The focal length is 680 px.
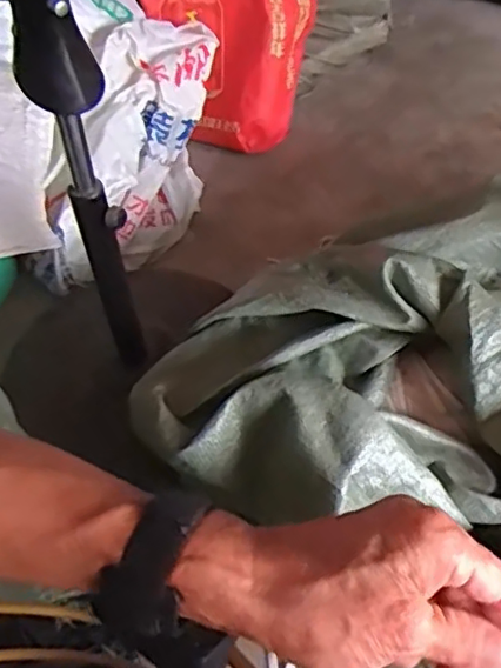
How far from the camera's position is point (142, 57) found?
1071 millimetres

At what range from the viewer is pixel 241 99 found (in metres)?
1.218

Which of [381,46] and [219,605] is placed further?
[381,46]

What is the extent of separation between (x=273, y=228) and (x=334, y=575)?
0.945 m

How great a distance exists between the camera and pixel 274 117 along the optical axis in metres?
1.263

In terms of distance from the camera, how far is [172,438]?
2.476 ft

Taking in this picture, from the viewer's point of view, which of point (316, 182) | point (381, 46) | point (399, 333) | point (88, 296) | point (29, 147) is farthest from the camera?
point (381, 46)

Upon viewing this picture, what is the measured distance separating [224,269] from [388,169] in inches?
14.73

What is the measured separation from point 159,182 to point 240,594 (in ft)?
2.972

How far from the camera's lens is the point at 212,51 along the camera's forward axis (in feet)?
3.760

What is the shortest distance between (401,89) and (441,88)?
0.090 m

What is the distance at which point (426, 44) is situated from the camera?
1.498m

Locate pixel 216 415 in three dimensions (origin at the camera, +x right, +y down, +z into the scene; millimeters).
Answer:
(-34, 85, 757)

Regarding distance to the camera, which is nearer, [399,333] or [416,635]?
[416,635]

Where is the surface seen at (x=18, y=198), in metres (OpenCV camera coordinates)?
(-0.299, -0.179, 0.899)

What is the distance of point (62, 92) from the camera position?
0.577 metres

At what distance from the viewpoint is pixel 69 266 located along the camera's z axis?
1.068 meters

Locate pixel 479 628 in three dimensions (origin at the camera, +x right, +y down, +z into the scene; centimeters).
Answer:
(10.5, 13.3, 32.1)

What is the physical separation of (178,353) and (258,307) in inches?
4.70

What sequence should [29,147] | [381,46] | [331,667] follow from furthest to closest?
[381,46] → [29,147] → [331,667]

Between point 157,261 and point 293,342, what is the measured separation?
42.0cm

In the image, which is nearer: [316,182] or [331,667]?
[331,667]

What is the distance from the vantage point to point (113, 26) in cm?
103.5
